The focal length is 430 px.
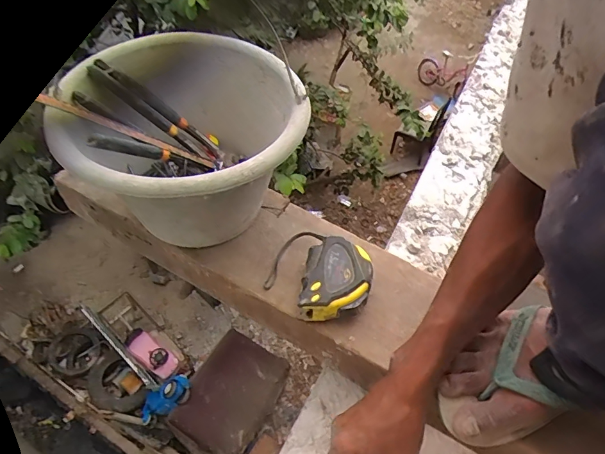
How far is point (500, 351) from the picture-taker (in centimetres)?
43.2

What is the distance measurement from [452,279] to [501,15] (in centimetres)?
88.4

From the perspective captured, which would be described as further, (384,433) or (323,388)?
(323,388)

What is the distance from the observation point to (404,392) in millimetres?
398

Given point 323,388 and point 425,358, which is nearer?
point 425,358

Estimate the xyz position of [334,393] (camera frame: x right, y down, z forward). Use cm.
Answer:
(3.9, 20.0, 51.7)

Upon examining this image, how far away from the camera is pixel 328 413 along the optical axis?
50.3cm

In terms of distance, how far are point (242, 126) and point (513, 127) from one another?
424mm

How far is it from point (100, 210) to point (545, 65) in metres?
0.53

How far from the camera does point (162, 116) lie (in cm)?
52.3

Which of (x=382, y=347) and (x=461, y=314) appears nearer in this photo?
(x=461, y=314)

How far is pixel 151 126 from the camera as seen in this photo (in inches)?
19.91

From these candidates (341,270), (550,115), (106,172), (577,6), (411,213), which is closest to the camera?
(577,6)

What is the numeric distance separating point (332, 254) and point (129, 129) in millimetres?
258

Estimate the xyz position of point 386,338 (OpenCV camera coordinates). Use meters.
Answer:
(0.094, 0.124, 0.478)

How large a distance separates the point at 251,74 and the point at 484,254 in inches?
14.17

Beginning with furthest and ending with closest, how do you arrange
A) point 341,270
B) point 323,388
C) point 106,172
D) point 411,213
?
point 411,213, point 323,388, point 341,270, point 106,172

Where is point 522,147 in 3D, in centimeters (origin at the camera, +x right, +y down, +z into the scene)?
(17.3, -6.3, 33.9)

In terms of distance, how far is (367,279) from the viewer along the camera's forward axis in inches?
18.35

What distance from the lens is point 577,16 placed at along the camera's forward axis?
0.785 ft

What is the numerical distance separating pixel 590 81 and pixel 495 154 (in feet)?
1.86

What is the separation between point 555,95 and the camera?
11.07 inches

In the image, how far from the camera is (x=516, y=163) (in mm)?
360
